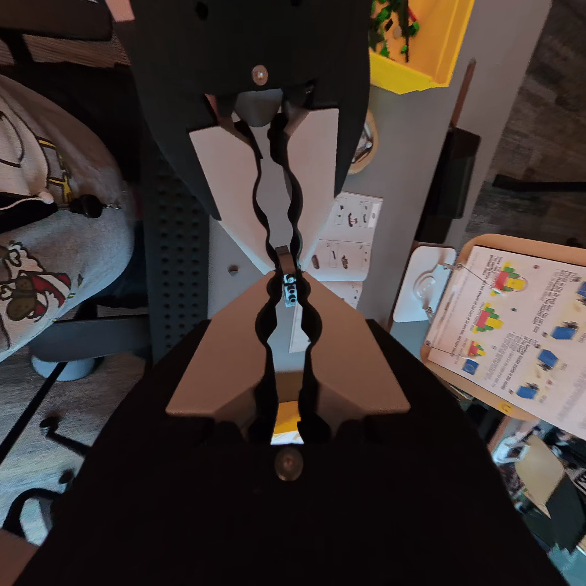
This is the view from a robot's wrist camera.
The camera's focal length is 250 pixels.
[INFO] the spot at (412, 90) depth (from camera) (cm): 44.1
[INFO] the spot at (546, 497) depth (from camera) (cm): 147.0
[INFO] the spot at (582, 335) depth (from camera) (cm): 41.6
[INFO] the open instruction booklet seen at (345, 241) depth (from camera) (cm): 55.6
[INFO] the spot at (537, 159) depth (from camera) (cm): 168.3
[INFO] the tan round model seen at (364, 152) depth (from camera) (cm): 44.7
